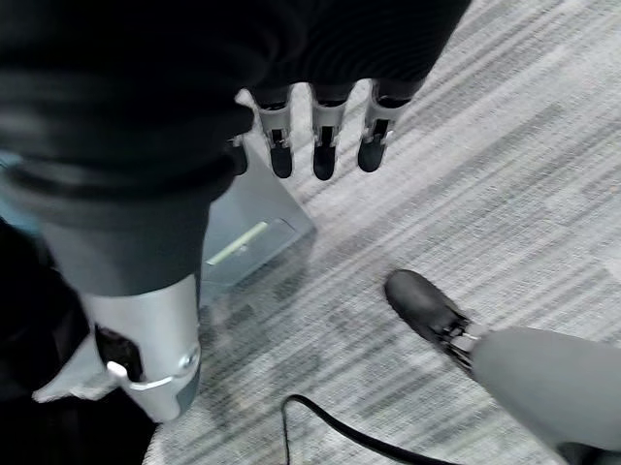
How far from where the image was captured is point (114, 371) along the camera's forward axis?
9.5 centimetres

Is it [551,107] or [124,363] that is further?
[551,107]

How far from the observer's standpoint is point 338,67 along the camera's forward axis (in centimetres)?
8.0

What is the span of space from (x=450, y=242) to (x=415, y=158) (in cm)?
14.8

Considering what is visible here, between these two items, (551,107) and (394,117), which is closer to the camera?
(394,117)

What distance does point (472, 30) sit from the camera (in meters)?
0.517

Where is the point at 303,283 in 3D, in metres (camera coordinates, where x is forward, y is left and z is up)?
(0.505, -0.011, -0.061)

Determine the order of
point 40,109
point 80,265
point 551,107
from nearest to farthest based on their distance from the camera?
point 40,109
point 80,265
point 551,107

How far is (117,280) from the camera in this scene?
0.237ft

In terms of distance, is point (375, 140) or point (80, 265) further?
point (375, 140)

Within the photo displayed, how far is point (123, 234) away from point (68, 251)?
19 mm

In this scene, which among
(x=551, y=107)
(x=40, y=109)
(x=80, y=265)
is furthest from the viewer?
(x=551, y=107)

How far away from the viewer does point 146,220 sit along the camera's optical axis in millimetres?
63

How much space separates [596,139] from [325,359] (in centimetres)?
52.3

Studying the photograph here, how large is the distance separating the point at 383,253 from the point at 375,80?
414mm

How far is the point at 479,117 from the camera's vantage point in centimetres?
48.9

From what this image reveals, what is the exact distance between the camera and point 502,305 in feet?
1.467

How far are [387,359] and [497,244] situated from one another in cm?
23.8

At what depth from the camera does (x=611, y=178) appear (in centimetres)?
43.7

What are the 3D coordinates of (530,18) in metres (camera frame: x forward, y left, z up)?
(0.496, -0.383, 0.375)

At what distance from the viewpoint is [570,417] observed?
150 mm

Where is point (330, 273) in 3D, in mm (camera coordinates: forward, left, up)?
(499, -55, -44)

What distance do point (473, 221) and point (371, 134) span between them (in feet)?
1.306
